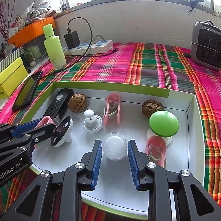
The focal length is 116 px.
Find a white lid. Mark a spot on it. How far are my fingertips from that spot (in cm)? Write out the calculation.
Where the fingertips would meet: pixel (114, 146), depth ≈ 12.9 cm
White lid: pixel (114, 145), depth ≈ 11.5 cm
Forward = object depth − fingertip depth = 11.5 − 12.9 = -1.4 cm
Right of the fingertips ≈ 0.0 cm
Down from the fingertips ≈ -0.5 cm
Total distance = √(forward² + right² + down²) = √((-1.4)² + 0.0² + (-0.5)²) = 1.5 cm
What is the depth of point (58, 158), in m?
0.133
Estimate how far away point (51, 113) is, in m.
0.157
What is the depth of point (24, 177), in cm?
11.6
